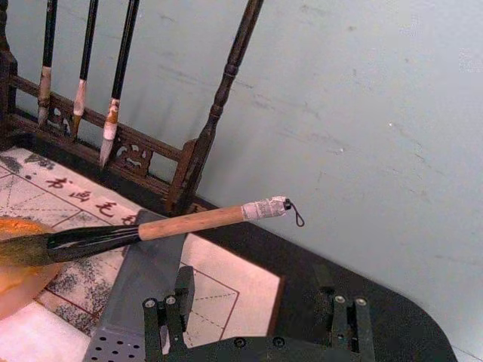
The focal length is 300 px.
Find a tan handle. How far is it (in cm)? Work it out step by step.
Location: (269, 207)
Edges: (139, 231), (284, 205)
Apparent size = sqrt((284 - 139)^2 + (231 - 205)^2) = 147 px
True size: about 11.1 cm
Distance = focal length * true size / apparent size = 300 * 11.1 / 147 = 22.7 cm
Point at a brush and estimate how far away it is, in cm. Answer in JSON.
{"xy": [42, 249], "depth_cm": 23.0}
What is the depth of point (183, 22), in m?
0.381
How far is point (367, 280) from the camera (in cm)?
42.3
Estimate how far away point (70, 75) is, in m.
0.455
